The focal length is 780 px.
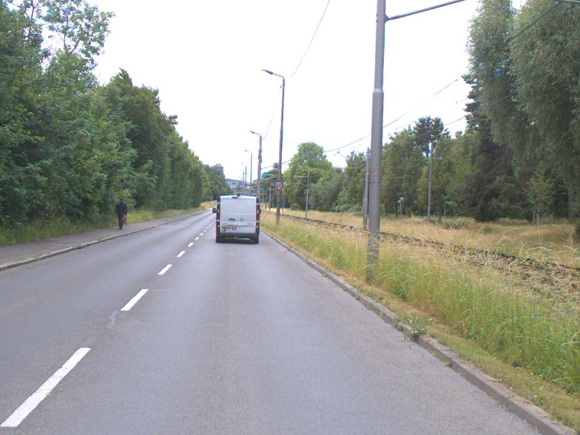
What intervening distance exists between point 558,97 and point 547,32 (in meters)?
3.37

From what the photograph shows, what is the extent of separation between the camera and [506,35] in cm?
4671

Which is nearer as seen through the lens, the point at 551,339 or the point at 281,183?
the point at 551,339

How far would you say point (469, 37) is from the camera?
156ft

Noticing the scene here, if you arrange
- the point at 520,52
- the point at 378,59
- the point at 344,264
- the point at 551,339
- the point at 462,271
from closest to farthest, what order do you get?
the point at 551,339 → the point at 462,271 → the point at 378,59 → the point at 344,264 → the point at 520,52

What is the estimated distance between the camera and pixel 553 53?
4033 cm

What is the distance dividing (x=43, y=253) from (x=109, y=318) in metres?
13.1

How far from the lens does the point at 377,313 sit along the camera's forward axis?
11331 mm

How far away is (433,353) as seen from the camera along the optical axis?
824cm

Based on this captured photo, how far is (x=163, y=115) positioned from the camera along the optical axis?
258ft

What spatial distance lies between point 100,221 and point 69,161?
23.1ft

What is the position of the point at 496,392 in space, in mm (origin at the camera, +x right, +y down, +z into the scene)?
(1745, 1412, 6734)

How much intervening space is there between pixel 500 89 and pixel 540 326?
137 feet

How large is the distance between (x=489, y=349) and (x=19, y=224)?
68.0 feet

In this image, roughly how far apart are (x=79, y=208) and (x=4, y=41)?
11.4 meters

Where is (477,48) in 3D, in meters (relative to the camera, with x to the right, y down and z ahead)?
(11.28, -9.75, 47.47)

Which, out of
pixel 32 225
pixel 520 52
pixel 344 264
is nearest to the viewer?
pixel 344 264

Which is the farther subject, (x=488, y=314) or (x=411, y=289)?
(x=411, y=289)

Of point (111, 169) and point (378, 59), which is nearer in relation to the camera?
point (378, 59)

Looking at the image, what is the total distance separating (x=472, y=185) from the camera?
7063 cm

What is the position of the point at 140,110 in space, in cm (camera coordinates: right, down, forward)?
(-1404, -962, 7280)

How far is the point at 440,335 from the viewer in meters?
8.85

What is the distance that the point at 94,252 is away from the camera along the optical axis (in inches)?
975
